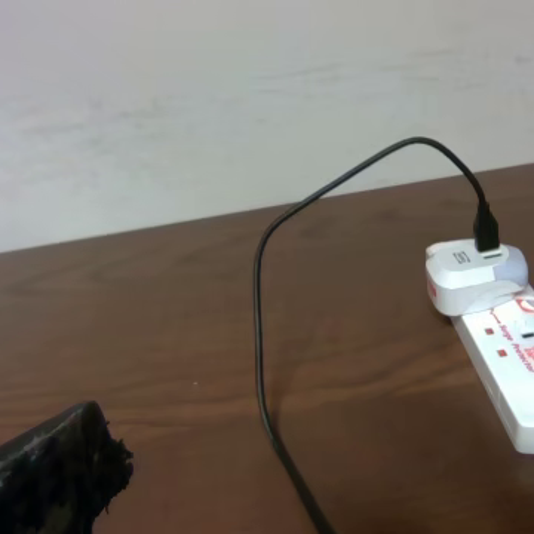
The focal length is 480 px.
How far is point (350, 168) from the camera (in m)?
0.606
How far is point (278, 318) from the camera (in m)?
0.408
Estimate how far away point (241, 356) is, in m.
0.373
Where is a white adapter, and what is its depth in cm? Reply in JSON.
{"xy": [473, 279], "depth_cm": 33.0}
